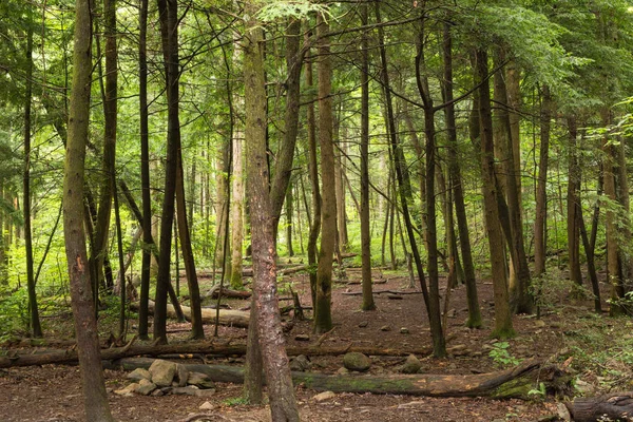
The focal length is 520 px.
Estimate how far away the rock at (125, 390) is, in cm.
784.0
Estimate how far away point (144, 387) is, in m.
7.887
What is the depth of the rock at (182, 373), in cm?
827.7
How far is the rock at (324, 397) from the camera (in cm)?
759.8
